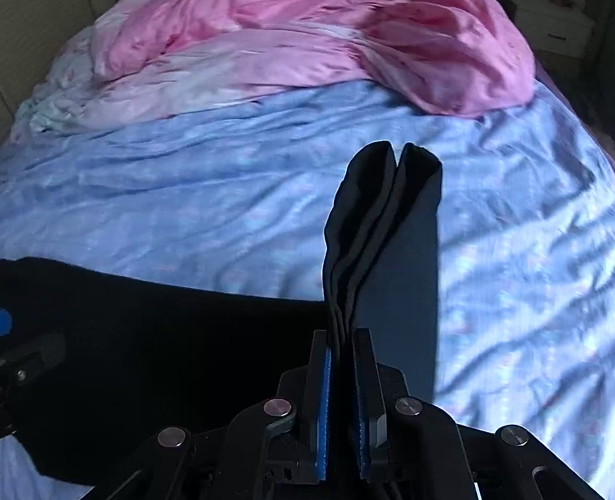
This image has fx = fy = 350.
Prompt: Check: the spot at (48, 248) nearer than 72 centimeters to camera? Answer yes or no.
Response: yes

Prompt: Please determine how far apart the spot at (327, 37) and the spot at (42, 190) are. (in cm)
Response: Close to 60.7 centimeters.

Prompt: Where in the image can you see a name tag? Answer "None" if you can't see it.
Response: None

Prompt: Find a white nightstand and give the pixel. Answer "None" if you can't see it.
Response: (555, 25)

